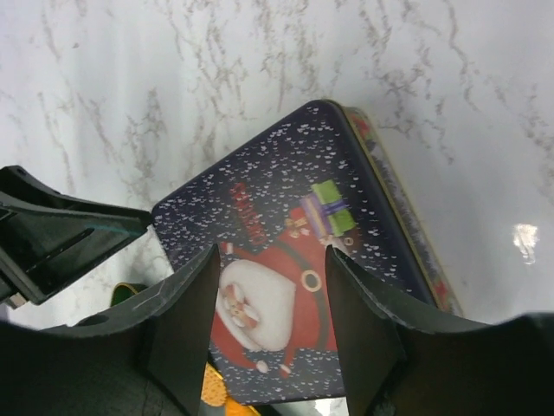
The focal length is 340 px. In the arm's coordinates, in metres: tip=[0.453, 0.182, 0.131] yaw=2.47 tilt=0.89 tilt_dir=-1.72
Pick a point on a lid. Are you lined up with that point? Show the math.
Lid: at (293, 234)
Where the gripper would land if lowered vertically: (319, 235)
Error right in the image ≈ -0.016 m
Error up in the image ≈ -0.001 m
Image right, in the arm's axes = (cos(yaw), sin(yaw)) = (cos(2.47), sin(2.47)) = (-0.783, 0.622)
Image up, in the arm's axes = (-sin(yaw), cos(yaw)) = (-0.622, -0.783)
Move = error right * image right + error up * image up = -0.016 * (-0.783, 0.622) + (-0.001) * (-0.622, -0.783) = (0.013, -0.009) m
Target = tip + move = (0.453, 0.182) + (0.013, -0.009) = (0.466, 0.173) m
Length of the move = sqrt(0.013^2 + (-0.009)^2) = 0.016 m
Lined up (within 0.02 m)? 0.016 < 0.02, so yes
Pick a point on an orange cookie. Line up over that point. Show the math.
Orange cookie: at (212, 391)
Where the gripper would land if lowered vertically: (319, 235)
Error right in the image ≈ -0.141 m
Error up in the image ≈ -0.184 m
Image right, in the arm's axes = (cos(yaw), sin(yaw)) = (cos(2.47), sin(2.47)) = (-0.783, 0.622)
Image up, in the arm's axes = (-sin(yaw), cos(yaw)) = (-0.622, -0.783)
Move = error right * image right + error up * image up = -0.141 * (-0.783, 0.622) + (-0.184) * (-0.622, -0.783) = (0.225, 0.056) m
Target = tip + move = (0.453, 0.182) + (0.225, 0.056) = (0.678, 0.238) m
Length of the move = sqrt(0.225^2 + 0.056^2) = 0.232 m
Lined up before the move (within 0.02 m)? 0.232 >= 0.02, so no
